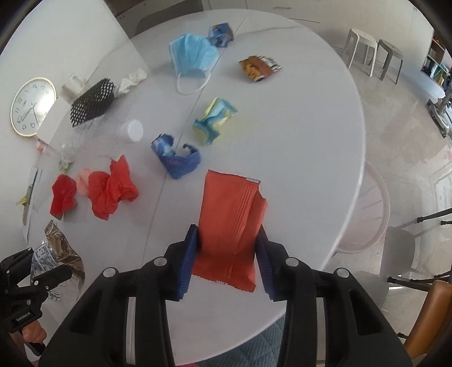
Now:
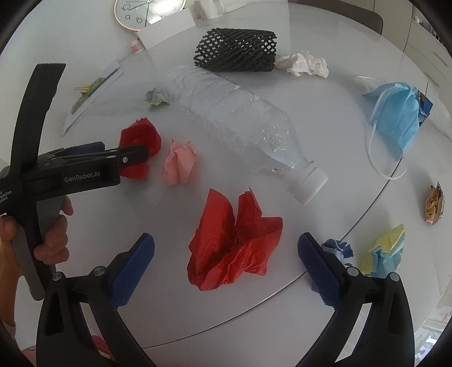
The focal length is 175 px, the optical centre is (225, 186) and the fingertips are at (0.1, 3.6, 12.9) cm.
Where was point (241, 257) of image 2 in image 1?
[110, 183]
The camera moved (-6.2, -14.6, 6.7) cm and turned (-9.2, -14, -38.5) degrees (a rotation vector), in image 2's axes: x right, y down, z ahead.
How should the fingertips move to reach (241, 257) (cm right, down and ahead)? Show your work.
Same point in image 1: (110, 183)
Lens distortion: too large to triangulate
Estimated depth: about 11.6 cm
Right of the camera: about 1.1 cm
Down from the camera: about 5.0 cm
Offset = (right, down, depth) - fingertips = (1.1, 5.0, 11.6) - (0.1, 3.6, 12.9) = (1.0, 1.4, -1.3) cm
If I closed now, would that point be between the fingertips? yes
